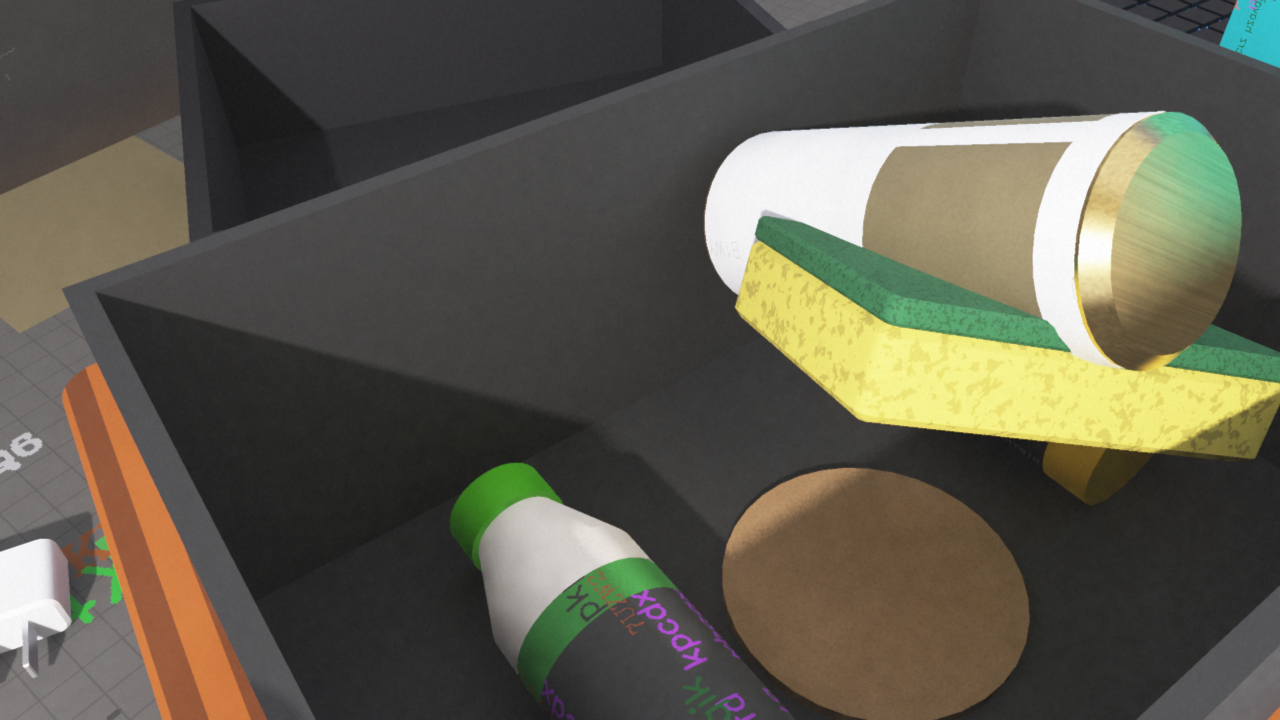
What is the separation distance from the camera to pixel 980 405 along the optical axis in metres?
0.206

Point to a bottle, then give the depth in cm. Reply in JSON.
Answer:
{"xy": [594, 613], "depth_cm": 23.7}

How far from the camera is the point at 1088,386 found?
0.213 meters

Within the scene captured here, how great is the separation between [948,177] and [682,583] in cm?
14.1

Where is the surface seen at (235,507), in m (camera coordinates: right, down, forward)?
(-0.109, 0.040, 0.269)

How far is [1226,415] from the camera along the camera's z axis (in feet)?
0.745

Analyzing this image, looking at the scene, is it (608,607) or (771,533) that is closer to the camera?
(608,607)

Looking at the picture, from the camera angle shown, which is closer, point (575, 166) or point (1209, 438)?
point (1209, 438)

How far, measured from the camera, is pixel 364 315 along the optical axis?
10.23 inches

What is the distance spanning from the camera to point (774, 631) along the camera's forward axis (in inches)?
10.96

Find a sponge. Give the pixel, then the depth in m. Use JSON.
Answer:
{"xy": [989, 358], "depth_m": 0.203}

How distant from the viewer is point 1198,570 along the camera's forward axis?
0.970 ft

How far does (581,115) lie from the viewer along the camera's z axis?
0.874 feet

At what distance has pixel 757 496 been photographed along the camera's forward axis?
31.9cm

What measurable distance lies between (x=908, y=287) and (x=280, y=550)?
0.632 feet

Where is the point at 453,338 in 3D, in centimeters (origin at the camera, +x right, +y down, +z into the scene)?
(-5.3, -0.6, 28.3)

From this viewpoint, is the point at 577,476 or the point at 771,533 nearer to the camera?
the point at 771,533

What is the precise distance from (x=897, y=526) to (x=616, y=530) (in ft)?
0.311

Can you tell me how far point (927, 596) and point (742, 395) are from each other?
9.9 centimetres
